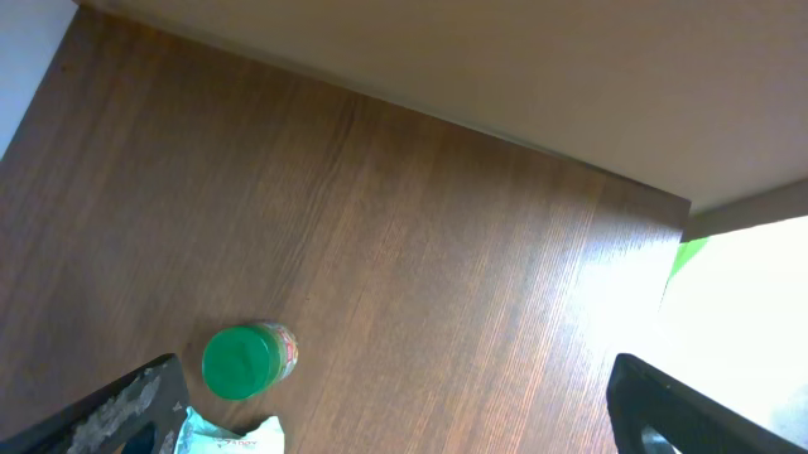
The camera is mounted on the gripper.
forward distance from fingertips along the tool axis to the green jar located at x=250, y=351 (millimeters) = 218
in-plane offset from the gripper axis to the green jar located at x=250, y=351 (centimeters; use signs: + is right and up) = [-13.8, -18.8]
